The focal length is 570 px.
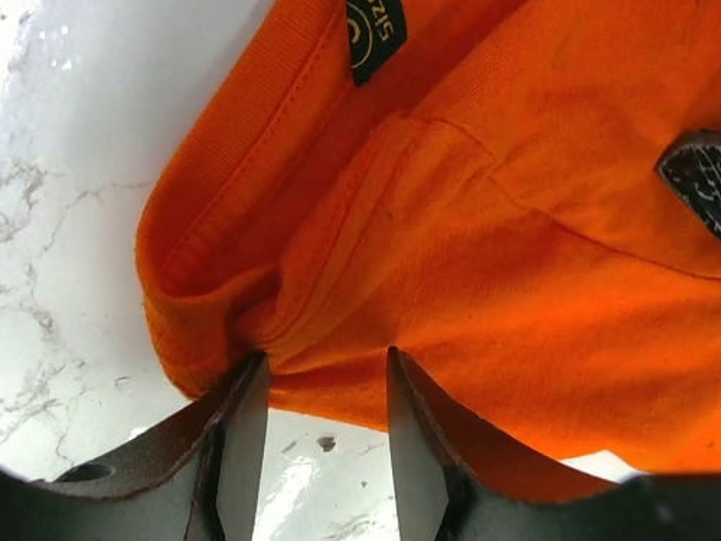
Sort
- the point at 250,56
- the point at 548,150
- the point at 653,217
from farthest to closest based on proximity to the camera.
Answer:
the point at 653,217 → the point at 548,150 → the point at 250,56

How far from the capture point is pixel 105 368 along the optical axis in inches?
5.40

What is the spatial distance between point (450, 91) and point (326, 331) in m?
0.062

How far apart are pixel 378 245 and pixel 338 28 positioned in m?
0.047

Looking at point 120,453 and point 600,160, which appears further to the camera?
point 600,160

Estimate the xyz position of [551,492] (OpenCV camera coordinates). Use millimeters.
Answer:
(21, 25, 63)

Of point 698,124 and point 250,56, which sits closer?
point 250,56

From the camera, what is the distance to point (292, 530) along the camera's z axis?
188 millimetres

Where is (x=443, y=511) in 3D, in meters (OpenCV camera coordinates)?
(0.011, 0.031, 0.072)

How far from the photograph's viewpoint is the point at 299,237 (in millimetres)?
128

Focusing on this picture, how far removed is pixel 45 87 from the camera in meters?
0.106

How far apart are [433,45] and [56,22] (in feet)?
0.245

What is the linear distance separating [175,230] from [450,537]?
0.085 m

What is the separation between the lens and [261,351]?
139 mm

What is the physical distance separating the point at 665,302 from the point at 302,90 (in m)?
0.129

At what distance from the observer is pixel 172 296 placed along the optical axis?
12.5 cm

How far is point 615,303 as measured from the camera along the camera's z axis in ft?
0.561

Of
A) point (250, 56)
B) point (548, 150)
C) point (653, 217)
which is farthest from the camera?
point (653, 217)

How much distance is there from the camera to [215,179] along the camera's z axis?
12.1 centimetres

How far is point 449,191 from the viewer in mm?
132

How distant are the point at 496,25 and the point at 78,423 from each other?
5.48 inches

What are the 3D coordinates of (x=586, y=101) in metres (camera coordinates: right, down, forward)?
(0.054, -0.040, 0.139)

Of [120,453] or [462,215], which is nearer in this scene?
[120,453]
